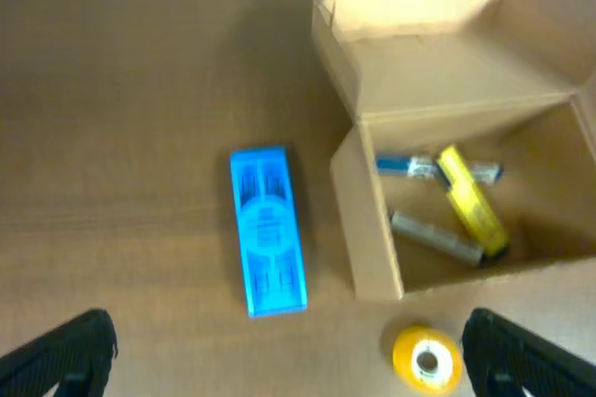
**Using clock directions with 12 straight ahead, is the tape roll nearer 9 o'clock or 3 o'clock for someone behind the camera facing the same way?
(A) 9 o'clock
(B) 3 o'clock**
B

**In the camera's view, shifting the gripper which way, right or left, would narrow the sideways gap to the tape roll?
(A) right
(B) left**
A

